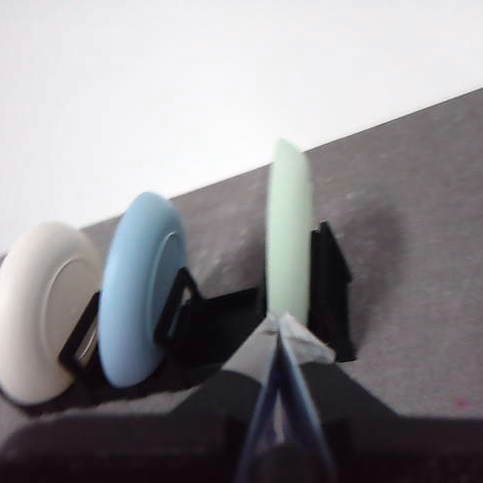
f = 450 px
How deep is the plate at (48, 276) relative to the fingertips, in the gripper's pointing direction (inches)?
approximately 11.8in

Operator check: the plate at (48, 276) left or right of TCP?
left

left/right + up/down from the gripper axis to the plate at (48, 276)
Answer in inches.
9.1in to the left, then 5.0in down

